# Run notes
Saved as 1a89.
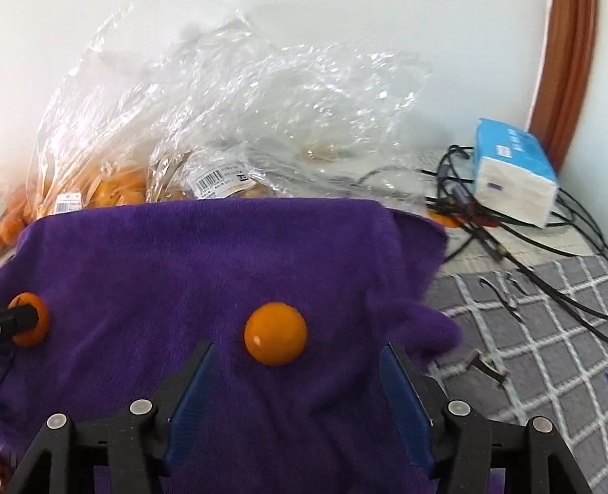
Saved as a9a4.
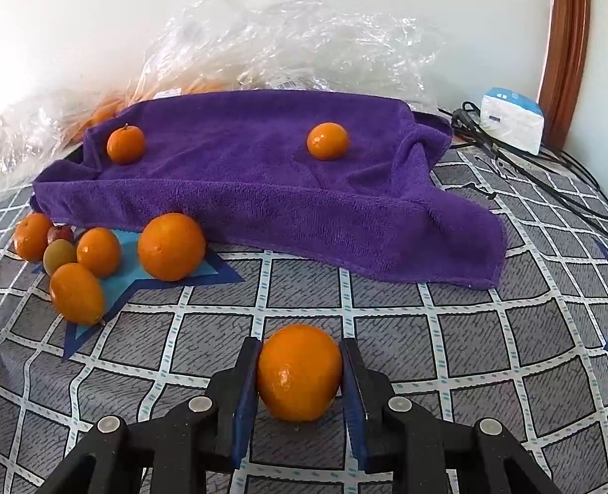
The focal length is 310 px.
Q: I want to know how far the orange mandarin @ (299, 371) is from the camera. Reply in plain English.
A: That's 3.7 in.
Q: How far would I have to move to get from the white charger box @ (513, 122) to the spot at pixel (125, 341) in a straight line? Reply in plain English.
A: My estimate is 17.3 in.
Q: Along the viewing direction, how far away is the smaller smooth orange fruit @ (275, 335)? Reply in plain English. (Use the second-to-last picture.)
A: The smaller smooth orange fruit @ (275, 335) sits about 5.9 in away.
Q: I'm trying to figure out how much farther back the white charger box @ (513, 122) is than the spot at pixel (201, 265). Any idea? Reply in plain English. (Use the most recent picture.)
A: by 4.9 in
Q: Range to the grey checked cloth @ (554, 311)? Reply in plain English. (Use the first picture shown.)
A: 7.2 in or so.
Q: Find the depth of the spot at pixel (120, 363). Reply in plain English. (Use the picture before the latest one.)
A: Estimated at 6.3 in.
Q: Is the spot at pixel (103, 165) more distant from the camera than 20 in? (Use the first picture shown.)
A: no
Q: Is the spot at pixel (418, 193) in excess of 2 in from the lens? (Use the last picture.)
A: yes
